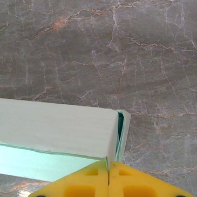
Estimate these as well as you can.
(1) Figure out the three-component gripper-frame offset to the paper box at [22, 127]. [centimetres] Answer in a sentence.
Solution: In the end effector's own frame, reaching the paper box at [22, 127] takes a move of 4.5 centimeters left, 1.0 centimeters up and 2.0 centimeters forward.
